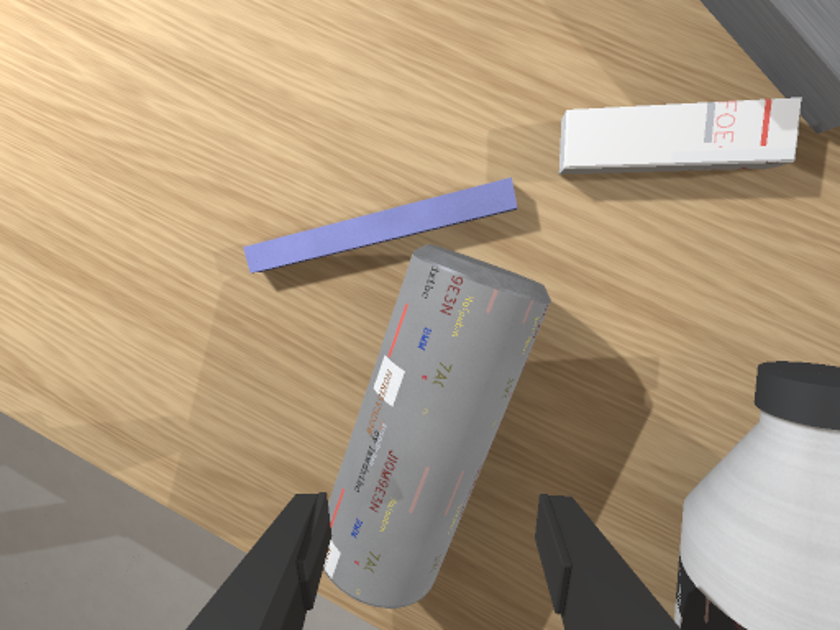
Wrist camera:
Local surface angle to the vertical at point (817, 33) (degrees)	89
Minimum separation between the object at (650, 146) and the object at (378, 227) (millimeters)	19
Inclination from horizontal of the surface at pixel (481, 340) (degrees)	17
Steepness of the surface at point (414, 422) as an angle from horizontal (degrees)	7
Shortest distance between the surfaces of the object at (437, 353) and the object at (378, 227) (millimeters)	9
